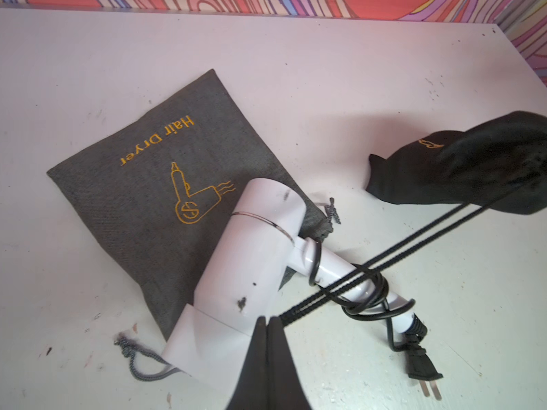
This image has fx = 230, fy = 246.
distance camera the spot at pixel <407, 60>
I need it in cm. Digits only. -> 43.0
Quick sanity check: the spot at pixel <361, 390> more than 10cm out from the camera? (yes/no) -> Yes
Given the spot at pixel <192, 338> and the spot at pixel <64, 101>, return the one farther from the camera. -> spot at pixel <64, 101>
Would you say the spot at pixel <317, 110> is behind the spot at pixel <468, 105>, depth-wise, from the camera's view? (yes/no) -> No
